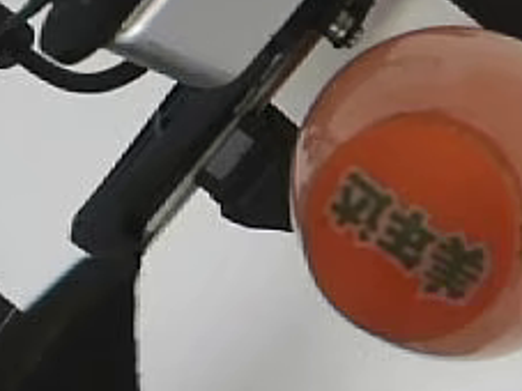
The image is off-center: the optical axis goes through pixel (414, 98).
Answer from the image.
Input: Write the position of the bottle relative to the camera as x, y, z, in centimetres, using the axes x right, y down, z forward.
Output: (0.6, 1.3, 14.4)
